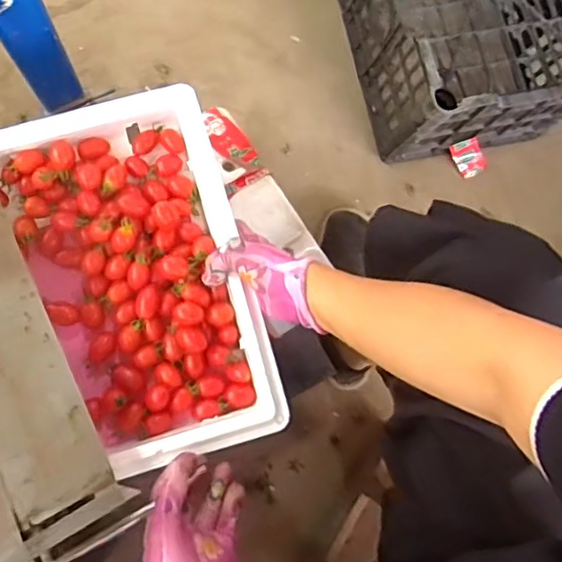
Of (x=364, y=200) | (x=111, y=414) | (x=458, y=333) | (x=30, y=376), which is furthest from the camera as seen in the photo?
(x=364, y=200)

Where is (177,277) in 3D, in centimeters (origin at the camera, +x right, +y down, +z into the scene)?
(-10.4, -0.8, 55.9)

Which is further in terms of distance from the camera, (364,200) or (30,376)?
(364,200)

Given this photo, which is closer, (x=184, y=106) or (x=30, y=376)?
(x=30, y=376)

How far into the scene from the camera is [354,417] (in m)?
0.865

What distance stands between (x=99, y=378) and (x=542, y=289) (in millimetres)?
396

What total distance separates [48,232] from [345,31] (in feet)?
1.944

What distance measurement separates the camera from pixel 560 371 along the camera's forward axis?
0.352m

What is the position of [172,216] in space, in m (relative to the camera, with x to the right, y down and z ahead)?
(-0.111, -0.068, 0.558)

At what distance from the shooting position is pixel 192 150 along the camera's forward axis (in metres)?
0.562

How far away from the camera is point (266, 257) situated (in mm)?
526

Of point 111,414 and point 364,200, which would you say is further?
point 364,200

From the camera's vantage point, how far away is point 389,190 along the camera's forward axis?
0.902 metres

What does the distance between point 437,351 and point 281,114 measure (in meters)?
0.577

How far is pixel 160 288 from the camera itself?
1.846ft

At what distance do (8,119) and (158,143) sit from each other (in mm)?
393

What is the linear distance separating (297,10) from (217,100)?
0.202 meters

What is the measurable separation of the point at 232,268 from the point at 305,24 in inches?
21.57

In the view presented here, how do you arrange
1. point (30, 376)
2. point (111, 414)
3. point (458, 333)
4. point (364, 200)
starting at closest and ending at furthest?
point (458, 333) < point (30, 376) < point (111, 414) < point (364, 200)

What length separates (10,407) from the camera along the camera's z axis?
0.480 m

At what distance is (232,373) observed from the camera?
0.579 metres

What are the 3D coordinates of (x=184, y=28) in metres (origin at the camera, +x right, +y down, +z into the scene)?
(-0.158, -0.407, 0.861)

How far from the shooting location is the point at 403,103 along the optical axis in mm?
801
